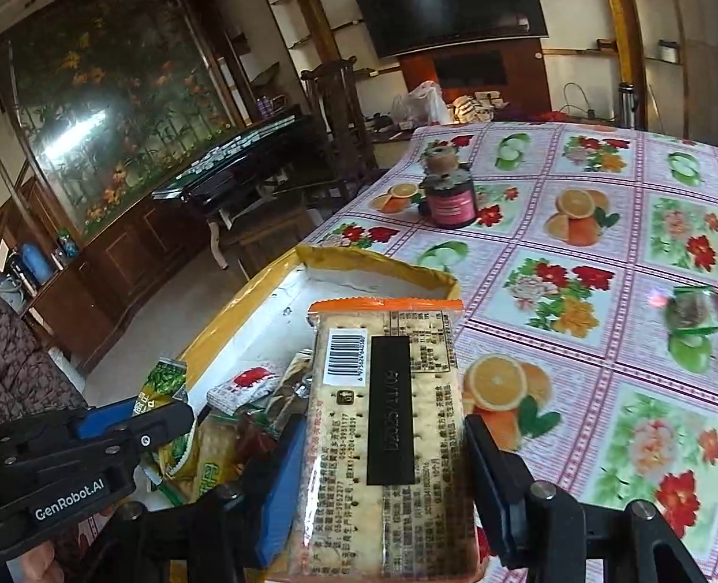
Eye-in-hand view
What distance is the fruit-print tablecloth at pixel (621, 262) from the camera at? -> 261 mm
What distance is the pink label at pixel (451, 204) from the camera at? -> 367 mm
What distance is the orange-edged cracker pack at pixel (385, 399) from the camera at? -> 113 mm
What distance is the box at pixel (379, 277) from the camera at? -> 323 mm
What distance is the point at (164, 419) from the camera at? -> 152 mm
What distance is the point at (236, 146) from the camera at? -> 1732 mm
